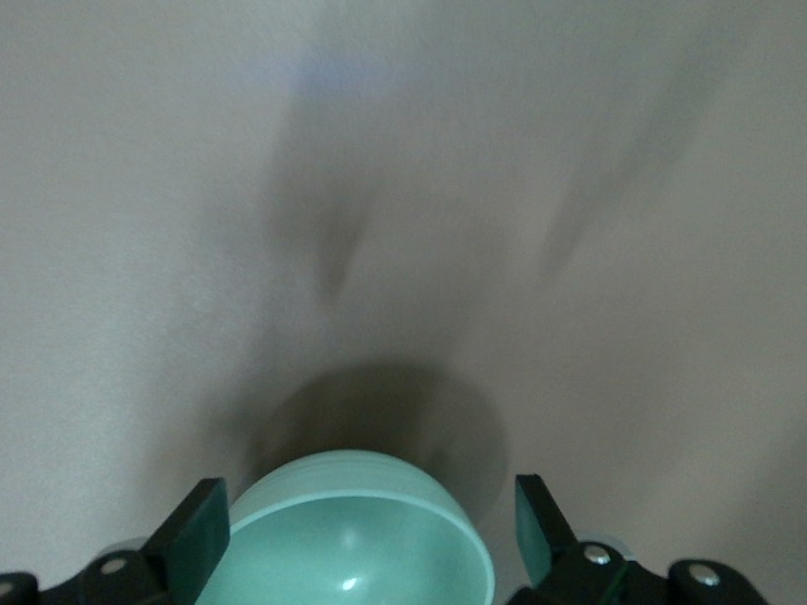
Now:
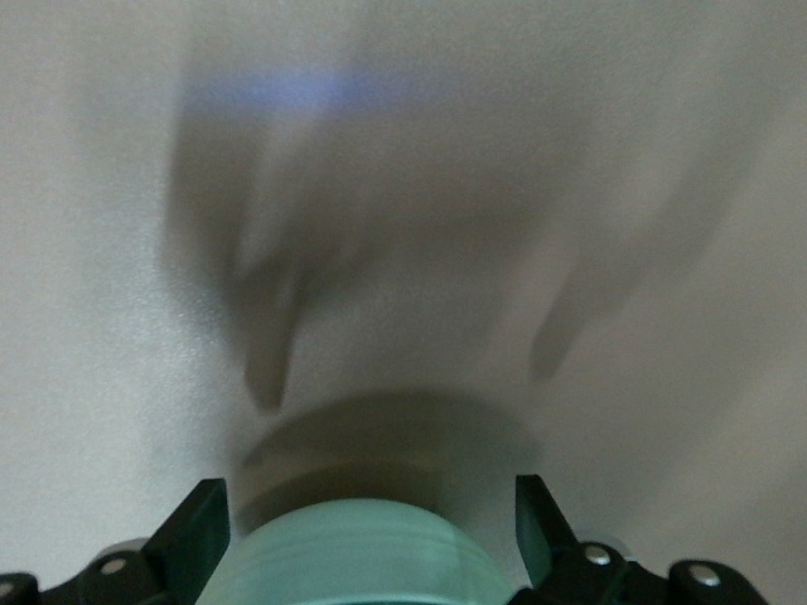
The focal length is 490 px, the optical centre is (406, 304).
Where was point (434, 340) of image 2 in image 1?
[415, 324]
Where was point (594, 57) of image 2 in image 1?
[517, 135]
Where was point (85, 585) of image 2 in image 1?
on the gripper
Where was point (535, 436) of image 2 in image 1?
[491, 411]
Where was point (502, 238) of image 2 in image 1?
[463, 250]
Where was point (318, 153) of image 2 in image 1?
[344, 186]
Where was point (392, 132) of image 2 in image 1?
[392, 176]
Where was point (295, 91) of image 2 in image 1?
[333, 147]
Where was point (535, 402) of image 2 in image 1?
[490, 381]
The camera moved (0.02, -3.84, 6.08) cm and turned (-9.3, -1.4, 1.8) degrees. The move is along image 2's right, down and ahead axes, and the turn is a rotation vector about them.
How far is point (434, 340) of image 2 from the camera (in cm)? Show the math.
Same point in image 1: (415, 324)
Lens distortion: small
Without the rotation = (415, 324) rotated by (9.3, 1.4, -1.8) degrees = (426, 244)
Parallax in y = 244 - 340 = -96 px
Pixels from centre = 244 - 304 = -60 px
Depth = (focal length * move down - pixels from centre * move ahead) / parallax = (490 * (-3.84) - (-60) * 6.08) / (-96) = (-1881.6 - (-364.8)) / (-96) = -1516.8 / (-96) = 15.8 cm
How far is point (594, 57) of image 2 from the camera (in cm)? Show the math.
Same point in image 1: (517, 135)
Lens distortion: small
Without the rotation = (517, 135) rotated by (9.3, 1.4, -1.8) degrees = (531, 34)
Parallax in x = 531 - 594 = -63 px
Pixels from centre = 531 - 406 = 125 px
Depth = (focal length * move right - pixels from centre * move ahead) / parallax = (490 * 0.02 - 125 * 6.08) / (-63) = (9.8 - 760) / (-63) = -750.2 / (-63) = 11.9 cm
